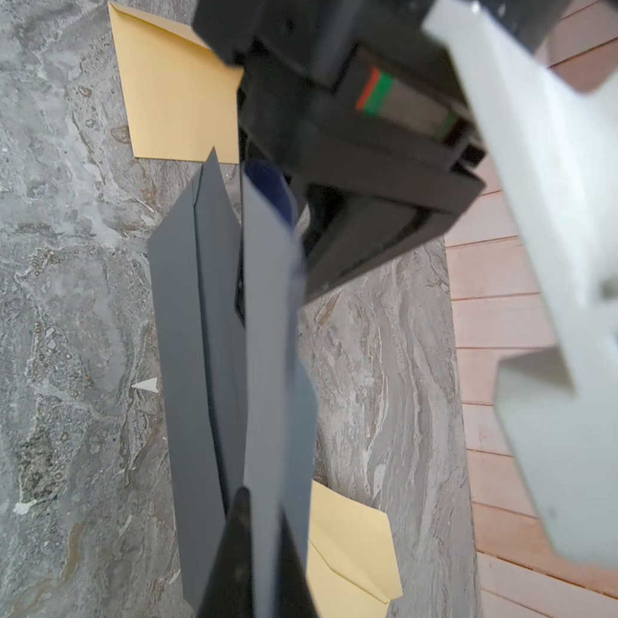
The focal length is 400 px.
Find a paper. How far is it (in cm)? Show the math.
Location: (181, 86)
Edge pixels: (170, 159), (176, 22)
Span in pixels = sqrt((176 - 170)^2 + (159 - 22)^2) = 137 px
Real span ≈ 10.9 cm
Depth = focal length * real span / span in pixels = 400 * 10.9 / 137 = 31.8 cm
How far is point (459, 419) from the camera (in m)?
0.57
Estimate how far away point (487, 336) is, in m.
0.58
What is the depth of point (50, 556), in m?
0.23
